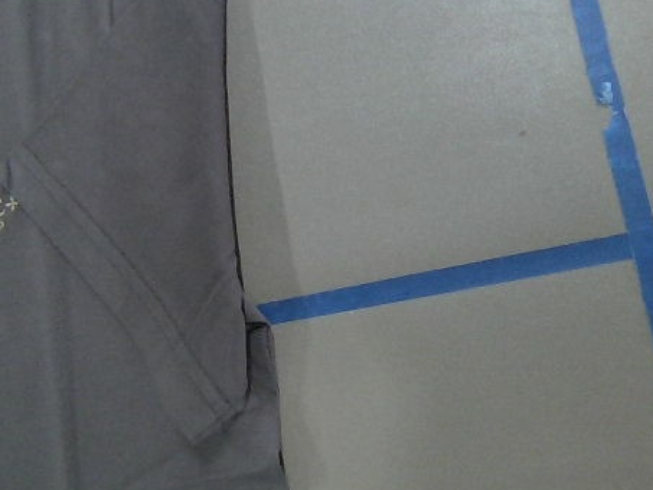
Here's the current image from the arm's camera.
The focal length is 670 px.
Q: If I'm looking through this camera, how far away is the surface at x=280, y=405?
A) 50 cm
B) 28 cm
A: B)
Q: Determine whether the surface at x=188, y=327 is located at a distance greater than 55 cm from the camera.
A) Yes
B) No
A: B)
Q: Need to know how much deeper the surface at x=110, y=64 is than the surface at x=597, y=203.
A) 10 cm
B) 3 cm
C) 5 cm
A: C)
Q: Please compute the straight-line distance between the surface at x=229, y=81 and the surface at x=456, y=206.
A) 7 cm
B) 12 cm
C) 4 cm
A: B)
